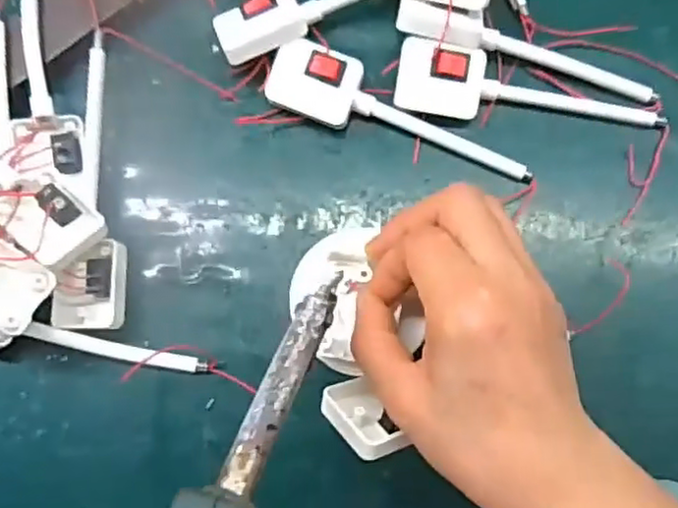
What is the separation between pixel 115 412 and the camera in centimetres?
37.3

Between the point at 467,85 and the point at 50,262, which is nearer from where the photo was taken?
the point at 50,262

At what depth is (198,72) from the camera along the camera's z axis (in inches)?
15.94

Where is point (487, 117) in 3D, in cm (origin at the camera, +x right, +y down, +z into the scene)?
(8.7, -7.8, 39.5)

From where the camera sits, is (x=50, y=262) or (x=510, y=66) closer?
(x=50, y=262)

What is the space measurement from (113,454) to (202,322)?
0.291 feet

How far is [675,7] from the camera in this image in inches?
15.65

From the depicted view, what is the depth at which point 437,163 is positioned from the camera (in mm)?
388

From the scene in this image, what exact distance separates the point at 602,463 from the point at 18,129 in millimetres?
340

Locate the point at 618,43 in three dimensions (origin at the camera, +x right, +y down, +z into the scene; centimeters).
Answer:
(16.5, -12.3, 39.8)

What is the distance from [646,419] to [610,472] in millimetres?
127

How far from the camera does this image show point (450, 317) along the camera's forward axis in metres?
0.228

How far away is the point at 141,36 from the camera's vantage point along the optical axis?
407 millimetres

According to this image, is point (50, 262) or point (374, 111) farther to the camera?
point (374, 111)

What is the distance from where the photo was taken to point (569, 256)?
1.230 ft

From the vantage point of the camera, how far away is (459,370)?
0.229m

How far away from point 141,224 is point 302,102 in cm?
11.3

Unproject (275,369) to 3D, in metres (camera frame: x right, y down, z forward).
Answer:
(-0.022, 0.042, 0.240)

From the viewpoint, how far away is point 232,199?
0.393m

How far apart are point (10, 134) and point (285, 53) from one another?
15.4 cm
